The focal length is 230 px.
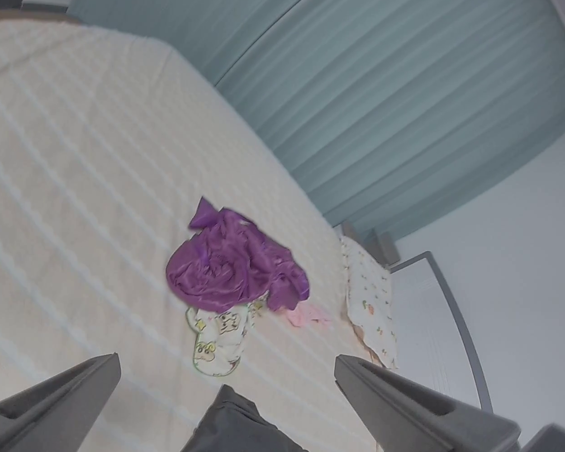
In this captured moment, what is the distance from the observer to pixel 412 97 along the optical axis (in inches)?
52.45

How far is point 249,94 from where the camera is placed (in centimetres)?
144.0

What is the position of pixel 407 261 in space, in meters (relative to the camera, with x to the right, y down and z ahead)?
(0.859, 0.222, 1.551)

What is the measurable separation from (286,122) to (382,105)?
0.61 metres

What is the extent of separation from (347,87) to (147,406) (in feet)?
5.53

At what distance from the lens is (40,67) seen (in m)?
0.32

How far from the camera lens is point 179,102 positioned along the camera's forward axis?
30.06 inches

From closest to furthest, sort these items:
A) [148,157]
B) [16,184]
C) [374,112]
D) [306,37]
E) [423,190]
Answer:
[16,184], [148,157], [306,37], [374,112], [423,190]

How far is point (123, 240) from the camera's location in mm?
346

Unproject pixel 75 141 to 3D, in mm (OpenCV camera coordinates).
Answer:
(-399, -183, 340)

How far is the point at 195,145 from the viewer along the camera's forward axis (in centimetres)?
69.7

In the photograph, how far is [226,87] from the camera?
4.666 feet

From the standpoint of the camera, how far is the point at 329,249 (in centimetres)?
123.2

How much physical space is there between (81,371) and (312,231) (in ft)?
3.68

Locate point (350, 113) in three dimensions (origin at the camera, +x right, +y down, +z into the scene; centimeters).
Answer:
(45.0, -70.1, 143.9)

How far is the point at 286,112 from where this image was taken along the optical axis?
1.48 metres

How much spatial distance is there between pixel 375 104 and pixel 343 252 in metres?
0.93

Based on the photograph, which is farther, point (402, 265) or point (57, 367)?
point (402, 265)

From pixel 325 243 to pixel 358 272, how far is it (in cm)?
22.7

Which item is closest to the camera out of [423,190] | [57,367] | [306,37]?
[57,367]

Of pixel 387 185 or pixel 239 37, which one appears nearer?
pixel 239 37

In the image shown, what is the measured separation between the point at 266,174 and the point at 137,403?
3.163 ft

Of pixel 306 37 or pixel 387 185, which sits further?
pixel 387 185
